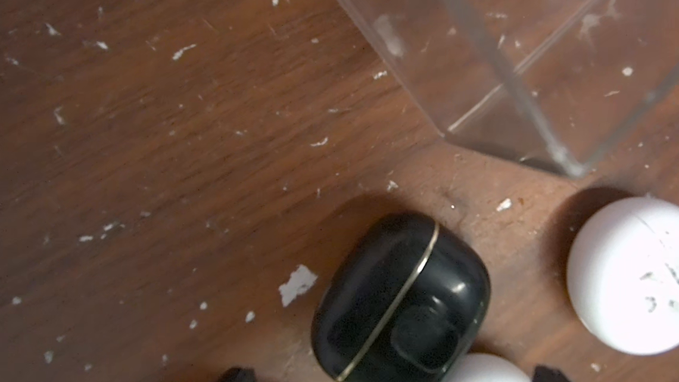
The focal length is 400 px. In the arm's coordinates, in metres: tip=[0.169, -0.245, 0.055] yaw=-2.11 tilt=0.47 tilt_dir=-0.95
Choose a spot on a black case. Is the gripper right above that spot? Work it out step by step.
Black case: pixel (402, 312)
Spot straight below the gripper: (375, 330)
Offset right in the picture ≈ 0.008 m
Offset up in the picture ≈ 0.005 m
Picture right, in the arm's axes = (cos(yaw), sin(yaw)) = (cos(-2.11), sin(-2.11)) = (-0.513, -0.858)
Picture up, in the arm's axes = (-sin(yaw), cos(yaw)) = (0.858, -0.513)
Move = offset right * picture right + offset up * picture up = 0.008 * (-0.513, -0.858) + 0.005 * (0.858, -0.513) = (0.000, -0.009) m
Target = tip + move = (0.169, -0.245) + (0.000, -0.009) = (0.169, -0.254) m
Distance to move = sqrt(0.000^2 + (-0.009)^2) = 0.009 m
Lined up (within 0.02 m)? 0.009 < 0.02, so yes
